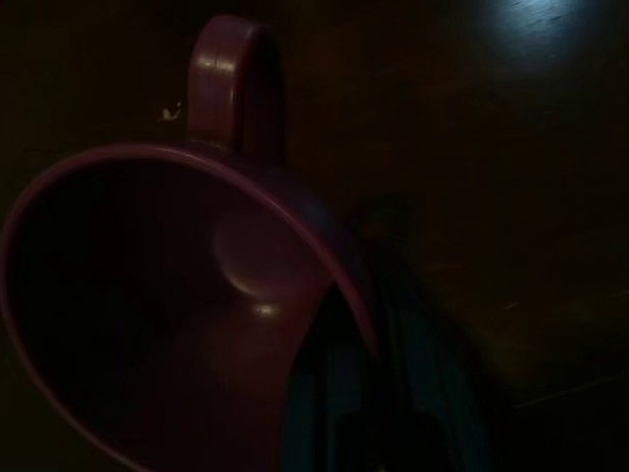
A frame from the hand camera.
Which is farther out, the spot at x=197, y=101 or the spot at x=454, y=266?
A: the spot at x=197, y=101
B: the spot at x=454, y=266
B
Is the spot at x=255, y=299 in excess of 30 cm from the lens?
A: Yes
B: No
B
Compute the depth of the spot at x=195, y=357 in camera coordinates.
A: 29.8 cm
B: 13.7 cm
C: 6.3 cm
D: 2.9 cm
B
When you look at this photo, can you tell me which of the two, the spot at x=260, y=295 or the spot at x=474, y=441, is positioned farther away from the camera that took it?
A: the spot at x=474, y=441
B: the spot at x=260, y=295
B
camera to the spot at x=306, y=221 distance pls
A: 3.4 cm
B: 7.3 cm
B
